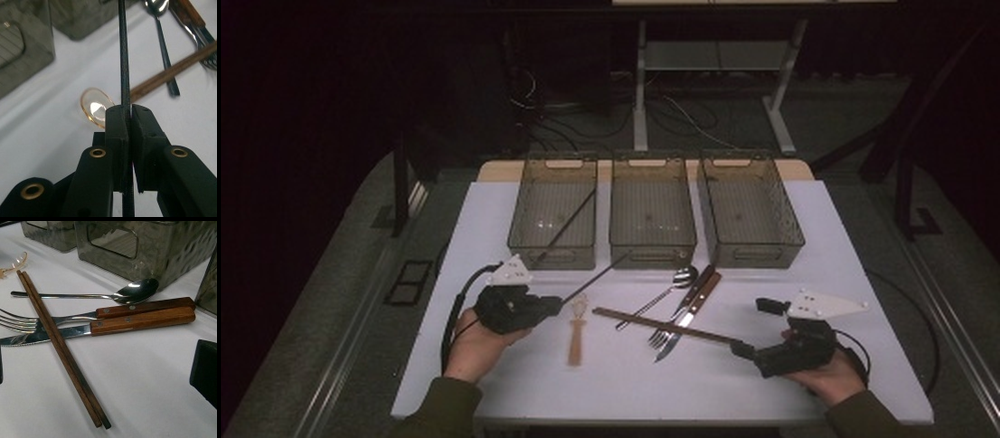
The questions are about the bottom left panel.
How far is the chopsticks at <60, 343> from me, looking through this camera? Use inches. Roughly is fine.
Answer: 7 inches.
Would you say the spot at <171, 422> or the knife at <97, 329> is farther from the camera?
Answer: The knife at <97, 329>.
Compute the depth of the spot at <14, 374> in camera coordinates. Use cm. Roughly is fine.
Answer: 16 centimetres.
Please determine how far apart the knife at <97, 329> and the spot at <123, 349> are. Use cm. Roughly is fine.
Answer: 3 centimetres.
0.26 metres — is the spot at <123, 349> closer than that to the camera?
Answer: Yep.
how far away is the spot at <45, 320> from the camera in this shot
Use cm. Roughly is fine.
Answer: 20 centimetres.
